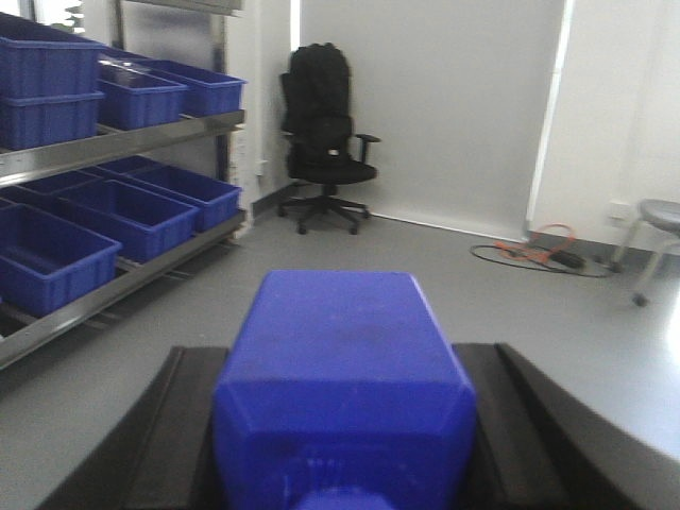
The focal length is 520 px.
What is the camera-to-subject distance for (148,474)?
7.5 centimetres

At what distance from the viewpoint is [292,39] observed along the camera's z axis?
3.73 m

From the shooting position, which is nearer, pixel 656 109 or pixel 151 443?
pixel 151 443

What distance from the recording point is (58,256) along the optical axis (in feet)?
6.19

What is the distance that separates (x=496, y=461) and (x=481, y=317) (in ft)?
8.18

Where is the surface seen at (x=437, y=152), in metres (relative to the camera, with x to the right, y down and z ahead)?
(0.676, -0.585, 3.628)

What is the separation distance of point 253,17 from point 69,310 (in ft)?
6.99

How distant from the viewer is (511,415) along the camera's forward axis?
0.329 ft

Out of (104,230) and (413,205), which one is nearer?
(104,230)

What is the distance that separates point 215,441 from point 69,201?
2.16m

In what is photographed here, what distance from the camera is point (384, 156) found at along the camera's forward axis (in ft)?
12.46

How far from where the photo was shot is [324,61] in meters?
3.57

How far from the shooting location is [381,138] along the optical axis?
377.1 cm

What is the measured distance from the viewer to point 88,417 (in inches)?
63.48

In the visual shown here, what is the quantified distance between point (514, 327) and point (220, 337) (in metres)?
1.30

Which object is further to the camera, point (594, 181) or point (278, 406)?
point (594, 181)

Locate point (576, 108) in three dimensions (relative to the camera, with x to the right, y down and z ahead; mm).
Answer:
(1427, -774, 3191)
